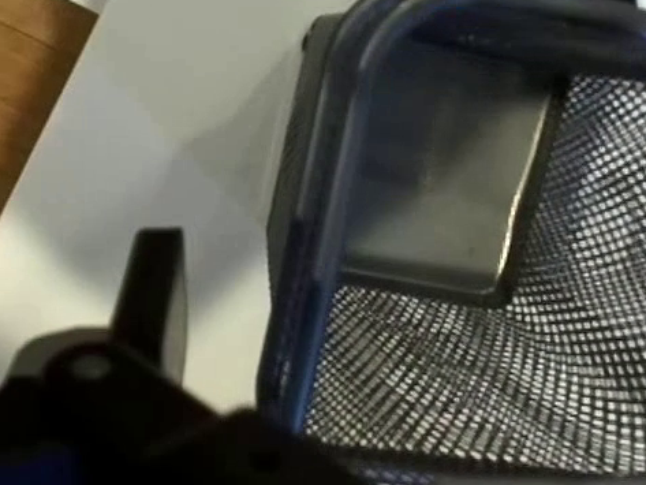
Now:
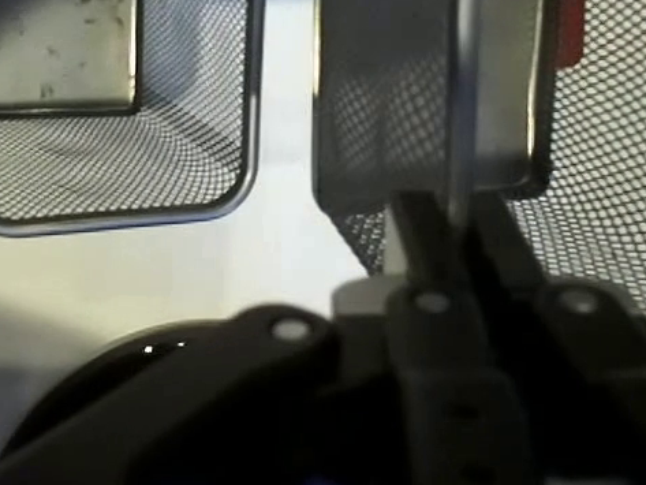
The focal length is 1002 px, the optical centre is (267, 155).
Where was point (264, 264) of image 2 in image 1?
out of view
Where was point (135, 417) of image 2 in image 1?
on the gripper
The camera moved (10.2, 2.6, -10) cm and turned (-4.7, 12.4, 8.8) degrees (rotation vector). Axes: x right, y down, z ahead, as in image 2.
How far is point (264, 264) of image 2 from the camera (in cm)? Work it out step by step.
In image 1: out of view, so can't triangulate
Depth: about 48.1 cm
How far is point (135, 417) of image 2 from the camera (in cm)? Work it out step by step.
In image 1: it moves with the camera, so can't triangulate
Depth: about 10.5 cm
